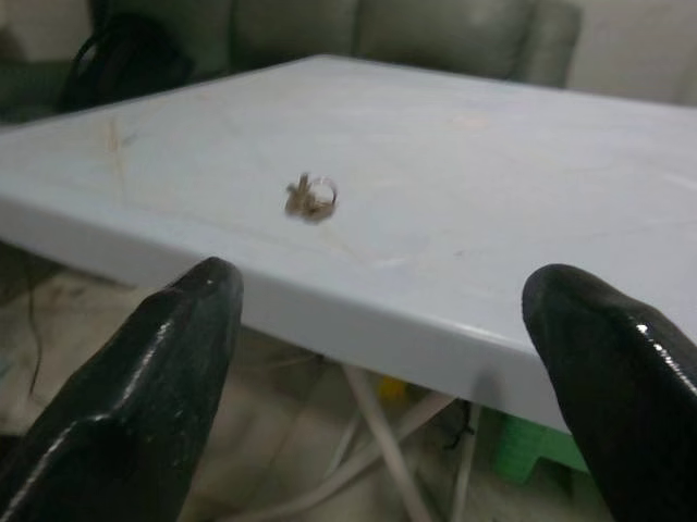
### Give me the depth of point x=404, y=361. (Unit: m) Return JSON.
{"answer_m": 0.219}

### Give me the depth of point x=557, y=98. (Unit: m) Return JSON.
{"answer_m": 0.722}

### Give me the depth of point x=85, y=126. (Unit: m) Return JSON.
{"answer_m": 0.400}

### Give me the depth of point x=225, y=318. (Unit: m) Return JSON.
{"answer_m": 0.088}

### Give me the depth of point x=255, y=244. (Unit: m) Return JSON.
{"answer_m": 0.244}

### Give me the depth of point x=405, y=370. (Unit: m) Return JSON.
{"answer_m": 0.220}

